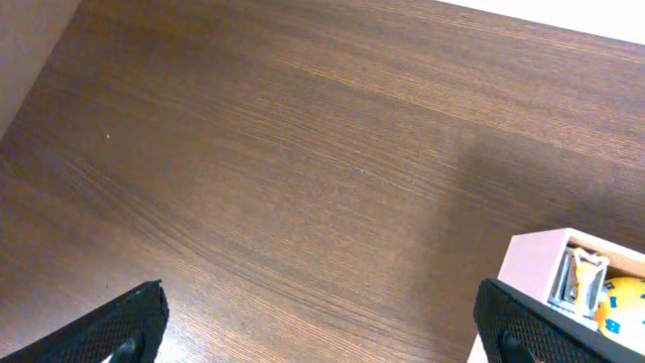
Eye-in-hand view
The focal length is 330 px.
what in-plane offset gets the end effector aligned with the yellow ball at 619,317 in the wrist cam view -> Slide 246 millimetres right and 147 millimetres down.
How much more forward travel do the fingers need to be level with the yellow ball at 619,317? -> 122 millimetres more.
